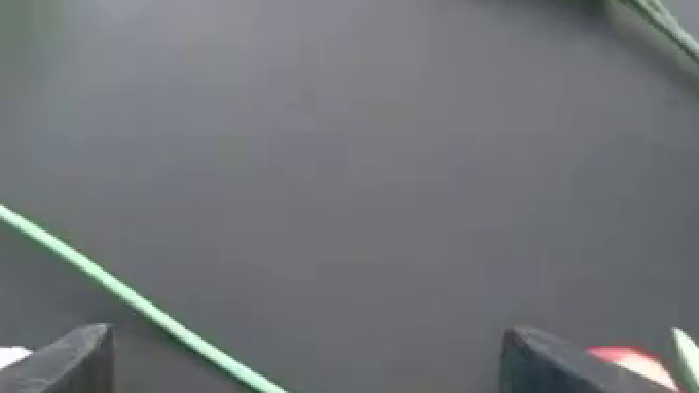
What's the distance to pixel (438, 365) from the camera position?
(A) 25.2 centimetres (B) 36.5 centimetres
A
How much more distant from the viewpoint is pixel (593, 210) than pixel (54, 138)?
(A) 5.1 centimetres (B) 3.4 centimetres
A
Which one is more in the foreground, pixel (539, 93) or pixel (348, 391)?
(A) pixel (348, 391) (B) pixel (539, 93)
A
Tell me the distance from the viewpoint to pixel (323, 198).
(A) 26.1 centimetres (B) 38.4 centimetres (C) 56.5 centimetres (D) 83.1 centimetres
A
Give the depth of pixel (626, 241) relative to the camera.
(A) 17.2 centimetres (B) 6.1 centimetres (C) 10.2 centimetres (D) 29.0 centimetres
D
